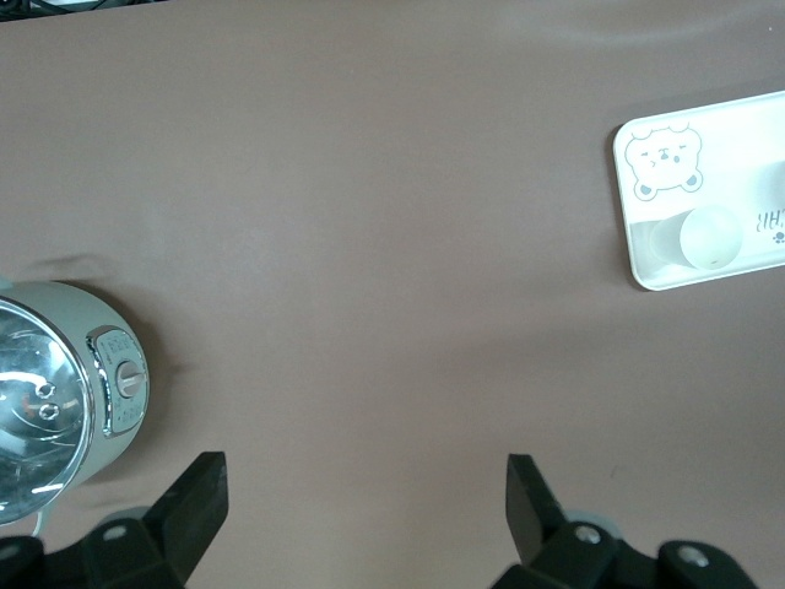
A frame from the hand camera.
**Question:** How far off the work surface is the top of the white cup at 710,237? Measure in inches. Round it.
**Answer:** The top of the white cup at 710,237 is 3 inches above the work surface.

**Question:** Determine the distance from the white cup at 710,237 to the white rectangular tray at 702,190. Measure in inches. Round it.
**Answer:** A straight line from the white cup at 710,237 to the white rectangular tray at 702,190 would be 4 inches long.

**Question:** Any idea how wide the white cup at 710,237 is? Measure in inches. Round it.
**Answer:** A grasp on the white cup at 710,237 requires a jaw opening of about 3 inches.

